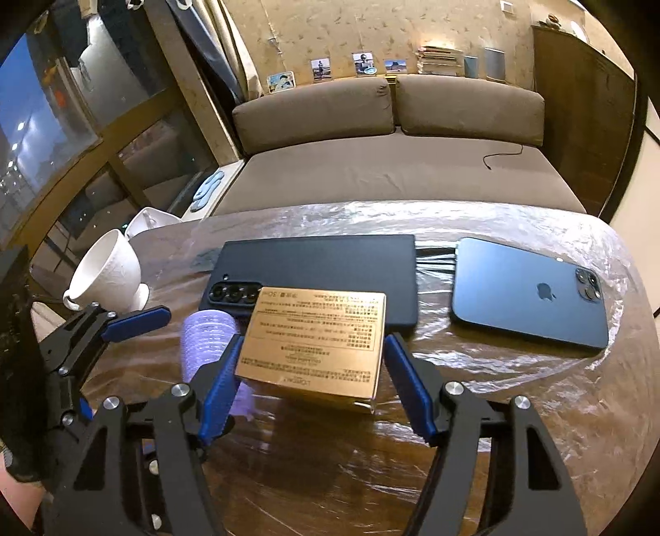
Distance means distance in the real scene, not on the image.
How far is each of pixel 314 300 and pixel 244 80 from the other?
165.7cm

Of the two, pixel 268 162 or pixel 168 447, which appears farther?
pixel 268 162

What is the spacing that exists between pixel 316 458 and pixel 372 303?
0.299 ft

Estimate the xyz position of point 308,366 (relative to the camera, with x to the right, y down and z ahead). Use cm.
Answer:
(-0.4, 3.1, 8.6)

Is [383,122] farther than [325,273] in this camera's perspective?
Yes

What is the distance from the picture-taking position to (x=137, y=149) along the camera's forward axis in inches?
36.04

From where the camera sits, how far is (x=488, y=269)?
0.14 meters

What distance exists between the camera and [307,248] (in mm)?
177

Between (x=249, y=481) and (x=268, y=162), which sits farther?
(x=268, y=162)

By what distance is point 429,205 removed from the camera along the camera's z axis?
19.6 cm

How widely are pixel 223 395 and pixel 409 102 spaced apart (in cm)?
145.4

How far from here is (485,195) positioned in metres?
0.81

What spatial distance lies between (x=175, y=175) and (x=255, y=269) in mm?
1470

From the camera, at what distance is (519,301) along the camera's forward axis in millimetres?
123

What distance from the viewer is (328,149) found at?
49.04 inches

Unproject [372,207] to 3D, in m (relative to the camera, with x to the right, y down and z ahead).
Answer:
(0.046, -0.061, 0.209)

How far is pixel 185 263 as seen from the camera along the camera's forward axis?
0.23 m
